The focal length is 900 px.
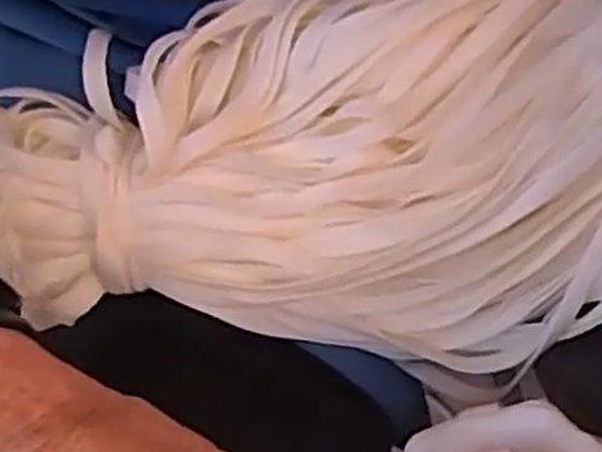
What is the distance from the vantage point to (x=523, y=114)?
1.045 feet

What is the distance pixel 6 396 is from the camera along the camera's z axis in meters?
0.24

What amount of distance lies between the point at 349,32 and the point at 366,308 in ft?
0.33

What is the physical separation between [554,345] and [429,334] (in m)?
0.05

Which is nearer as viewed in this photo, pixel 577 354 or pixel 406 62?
pixel 406 62

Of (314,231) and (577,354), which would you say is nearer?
(314,231)

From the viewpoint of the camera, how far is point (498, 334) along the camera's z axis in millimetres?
357

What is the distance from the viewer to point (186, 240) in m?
0.32

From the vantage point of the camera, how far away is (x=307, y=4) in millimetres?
318

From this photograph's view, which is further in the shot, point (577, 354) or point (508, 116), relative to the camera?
point (577, 354)

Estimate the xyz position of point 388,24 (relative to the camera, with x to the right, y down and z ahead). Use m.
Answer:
(0.031, -0.070, 0.317)

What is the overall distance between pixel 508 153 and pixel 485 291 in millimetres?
56

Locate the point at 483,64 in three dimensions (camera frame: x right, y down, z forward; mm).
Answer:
(65, -57, 319)

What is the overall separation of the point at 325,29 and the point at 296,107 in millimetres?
28

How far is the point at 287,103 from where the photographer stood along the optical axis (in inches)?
12.62

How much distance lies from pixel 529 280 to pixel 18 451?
0.19 meters

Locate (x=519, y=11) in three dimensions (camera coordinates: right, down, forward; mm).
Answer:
(79, -76, 323)

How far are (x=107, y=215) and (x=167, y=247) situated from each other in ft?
0.08

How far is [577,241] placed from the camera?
1.079ft

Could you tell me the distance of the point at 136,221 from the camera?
31.4 centimetres

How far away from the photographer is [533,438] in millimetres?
318
